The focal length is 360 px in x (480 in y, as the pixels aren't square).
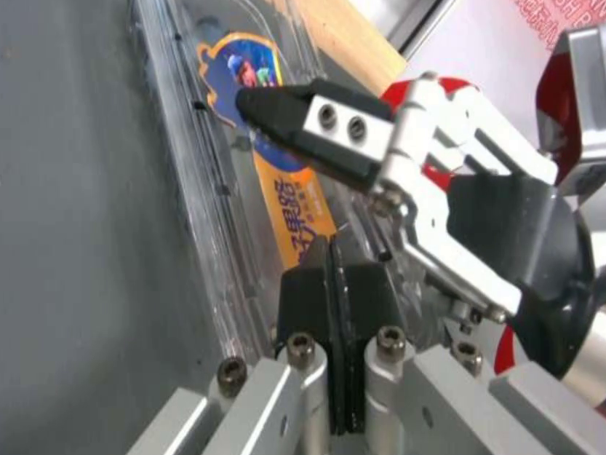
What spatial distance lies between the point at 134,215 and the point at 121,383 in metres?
0.054

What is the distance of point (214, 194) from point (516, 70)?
216 mm

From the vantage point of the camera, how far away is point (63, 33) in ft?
0.544

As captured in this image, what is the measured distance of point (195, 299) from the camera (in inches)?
5.98

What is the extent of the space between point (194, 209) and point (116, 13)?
0.108 meters

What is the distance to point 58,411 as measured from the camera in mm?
105

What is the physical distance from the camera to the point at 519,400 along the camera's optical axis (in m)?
0.078

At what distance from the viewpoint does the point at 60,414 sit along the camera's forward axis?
105 millimetres

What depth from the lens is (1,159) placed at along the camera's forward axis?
0.124 meters

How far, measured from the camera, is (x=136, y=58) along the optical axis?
0.191 meters

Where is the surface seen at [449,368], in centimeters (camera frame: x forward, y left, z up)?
(8.2, -3.4, -2.5)

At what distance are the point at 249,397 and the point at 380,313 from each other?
4.5 cm

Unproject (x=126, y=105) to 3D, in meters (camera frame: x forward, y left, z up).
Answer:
(0.173, 0.087, 0.045)

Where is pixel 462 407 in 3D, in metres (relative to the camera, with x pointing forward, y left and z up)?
(0.072, -0.032, -0.027)

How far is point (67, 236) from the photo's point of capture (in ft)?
0.421

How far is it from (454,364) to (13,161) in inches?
6.05

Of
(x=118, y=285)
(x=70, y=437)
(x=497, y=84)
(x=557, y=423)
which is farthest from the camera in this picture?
(x=497, y=84)

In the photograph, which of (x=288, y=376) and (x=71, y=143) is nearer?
(x=288, y=376)

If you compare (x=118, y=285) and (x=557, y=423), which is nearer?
(x=557, y=423)

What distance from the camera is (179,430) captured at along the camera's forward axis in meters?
0.076

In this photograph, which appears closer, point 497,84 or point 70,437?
point 70,437

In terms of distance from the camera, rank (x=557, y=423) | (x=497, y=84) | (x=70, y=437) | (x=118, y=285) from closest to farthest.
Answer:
(x=557, y=423) < (x=70, y=437) < (x=118, y=285) < (x=497, y=84)

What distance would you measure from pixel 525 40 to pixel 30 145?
0.939 feet
